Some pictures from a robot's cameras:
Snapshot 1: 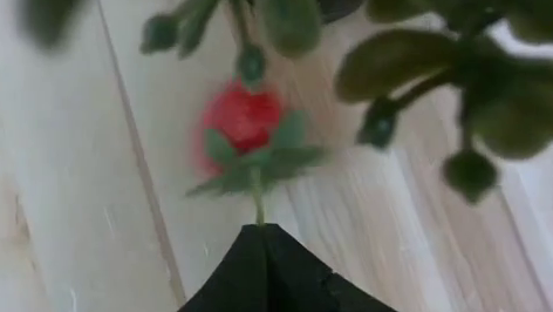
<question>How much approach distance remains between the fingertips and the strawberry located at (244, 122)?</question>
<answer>About 0.037 m.</answer>
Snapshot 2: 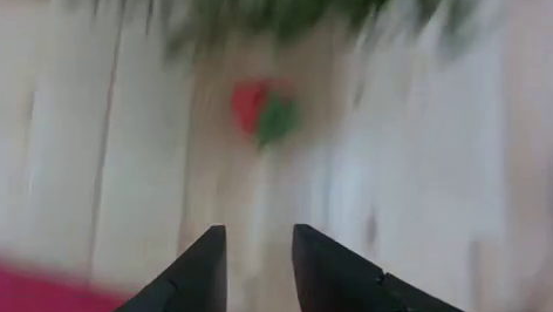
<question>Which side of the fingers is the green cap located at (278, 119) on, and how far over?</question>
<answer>Right 0.019 m.</answer>
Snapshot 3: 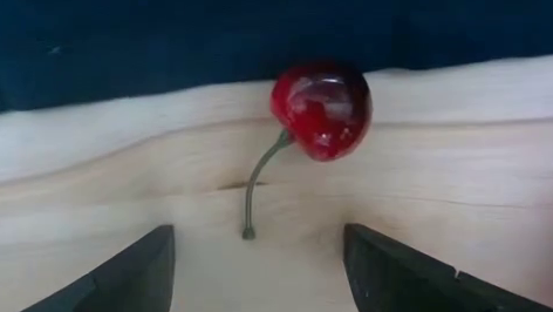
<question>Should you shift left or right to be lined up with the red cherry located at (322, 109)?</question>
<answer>Right.</answer>
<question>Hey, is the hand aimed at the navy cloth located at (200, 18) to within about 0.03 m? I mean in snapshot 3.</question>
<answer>Nope.</answer>
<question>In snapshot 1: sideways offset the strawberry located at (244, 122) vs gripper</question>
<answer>Left 0.003 m.</answer>
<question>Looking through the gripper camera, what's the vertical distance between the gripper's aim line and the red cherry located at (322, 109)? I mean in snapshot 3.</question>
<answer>Up 0.038 m.</answer>
